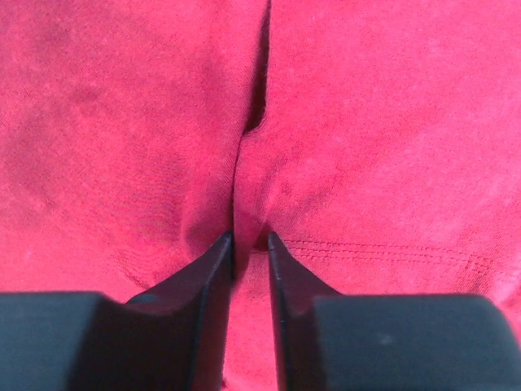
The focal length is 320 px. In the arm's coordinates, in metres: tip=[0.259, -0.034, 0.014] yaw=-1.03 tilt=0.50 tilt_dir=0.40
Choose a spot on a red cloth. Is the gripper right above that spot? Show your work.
Red cloth: pixel (380, 159)
Spot straight below the gripper: (249, 239)
Gap right in the picture ≈ 0.057 m
Gap up in the picture ≈ 0.038 m
Picture right, in the arm's axes = (cos(yaw), sin(yaw)) = (cos(-1.03), sin(-1.03)) = (0.515, -0.857)
Picture up, in the arm's axes = (-sin(yaw), cos(yaw)) = (0.857, 0.515)
Move = gap right × picture right + gap up × picture up = 0.057 × (0.515, -0.857) + 0.038 × (0.857, 0.515) = (0.062, -0.029) m
Target = tip + move = (0.259, -0.034) + (0.062, -0.029) = (0.321, -0.063) m
Length of the move = √(0.062² + (-0.029)²) = 0.068 m
Lined up (within 0.02 m)? 0.068 ≥ 0.02, so no
